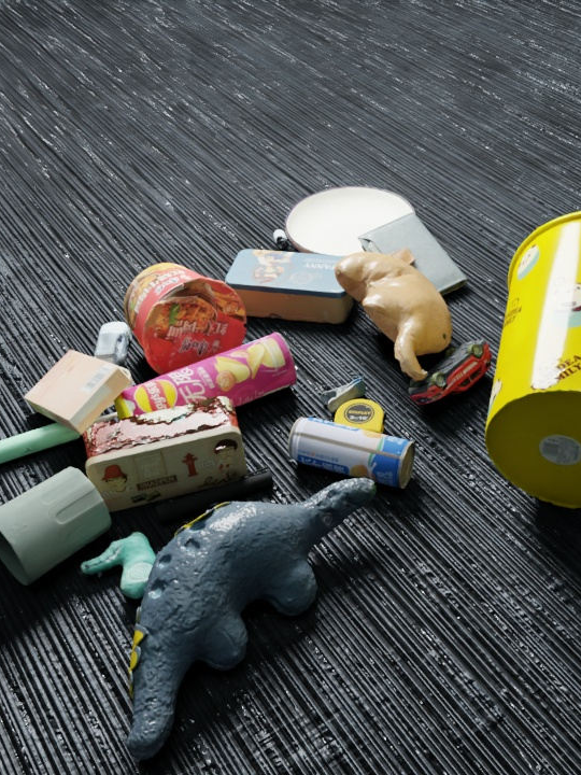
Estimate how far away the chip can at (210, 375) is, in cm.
117.6
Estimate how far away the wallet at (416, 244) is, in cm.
134.9
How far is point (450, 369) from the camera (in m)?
1.159
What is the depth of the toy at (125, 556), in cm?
100.6
